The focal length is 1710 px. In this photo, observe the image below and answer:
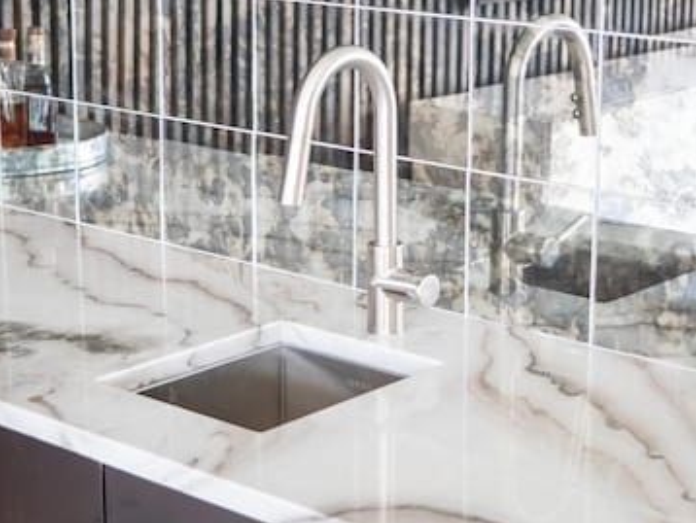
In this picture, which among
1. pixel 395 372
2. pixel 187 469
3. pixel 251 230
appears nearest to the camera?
pixel 187 469

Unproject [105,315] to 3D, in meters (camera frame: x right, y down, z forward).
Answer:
(-0.30, 0.07, 2.13)

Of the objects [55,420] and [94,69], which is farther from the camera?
[94,69]

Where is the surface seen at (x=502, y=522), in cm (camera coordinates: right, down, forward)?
(14, 23, 153)

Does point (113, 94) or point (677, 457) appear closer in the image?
point (677, 457)

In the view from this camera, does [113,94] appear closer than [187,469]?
No

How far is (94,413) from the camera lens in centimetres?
180

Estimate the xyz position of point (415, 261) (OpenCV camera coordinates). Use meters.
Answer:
(0.09, 0.00, 2.17)

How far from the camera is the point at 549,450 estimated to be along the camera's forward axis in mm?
1697

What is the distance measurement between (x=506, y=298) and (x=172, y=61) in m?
0.67

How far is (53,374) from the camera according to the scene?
1919mm

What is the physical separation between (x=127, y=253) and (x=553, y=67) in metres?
0.74

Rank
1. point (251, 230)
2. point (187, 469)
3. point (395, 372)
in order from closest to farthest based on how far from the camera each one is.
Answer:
point (187, 469) < point (395, 372) < point (251, 230)

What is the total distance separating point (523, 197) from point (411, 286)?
198 millimetres

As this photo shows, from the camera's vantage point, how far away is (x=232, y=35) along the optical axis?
7.72ft

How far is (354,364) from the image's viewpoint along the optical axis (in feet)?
6.68

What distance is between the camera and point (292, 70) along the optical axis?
7.52 ft

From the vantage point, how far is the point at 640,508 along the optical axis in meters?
1.56

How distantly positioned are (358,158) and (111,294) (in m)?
0.37

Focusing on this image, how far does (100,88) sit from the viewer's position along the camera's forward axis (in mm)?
2574

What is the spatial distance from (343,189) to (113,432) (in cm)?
63

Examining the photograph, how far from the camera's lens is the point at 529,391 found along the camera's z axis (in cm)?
186

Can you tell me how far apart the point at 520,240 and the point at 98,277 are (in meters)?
0.60
